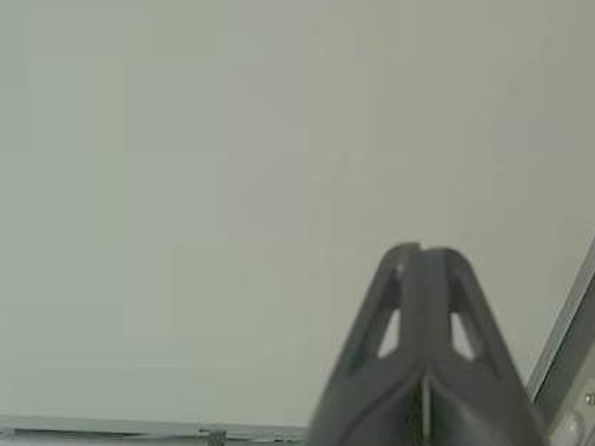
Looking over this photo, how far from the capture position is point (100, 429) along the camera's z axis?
93.5cm

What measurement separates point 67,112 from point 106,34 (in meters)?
0.087

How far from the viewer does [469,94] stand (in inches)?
26.69

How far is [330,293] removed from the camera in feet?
2.698

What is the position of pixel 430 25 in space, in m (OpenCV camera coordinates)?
(0.123, -0.182, 0.638)

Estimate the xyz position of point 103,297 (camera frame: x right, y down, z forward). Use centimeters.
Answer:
(-20.8, 8.1, 81.4)

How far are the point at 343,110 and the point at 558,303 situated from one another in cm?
37.7

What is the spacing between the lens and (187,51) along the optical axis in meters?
0.655

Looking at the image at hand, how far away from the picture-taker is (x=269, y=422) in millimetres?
946

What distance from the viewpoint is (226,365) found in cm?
88.3

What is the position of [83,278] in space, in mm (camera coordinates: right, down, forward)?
(-224, 59, 796)

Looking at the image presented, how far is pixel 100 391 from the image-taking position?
0.900 metres

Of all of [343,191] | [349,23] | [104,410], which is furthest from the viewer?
[104,410]

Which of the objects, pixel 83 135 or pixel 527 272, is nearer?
pixel 83 135

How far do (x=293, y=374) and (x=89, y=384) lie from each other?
0.793 ft

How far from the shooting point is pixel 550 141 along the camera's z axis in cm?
70.9

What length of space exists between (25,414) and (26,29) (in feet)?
1.634

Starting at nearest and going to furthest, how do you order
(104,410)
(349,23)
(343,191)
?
(349,23)
(343,191)
(104,410)

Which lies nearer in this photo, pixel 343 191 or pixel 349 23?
pixel 349 23

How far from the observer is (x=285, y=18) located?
0.637 m
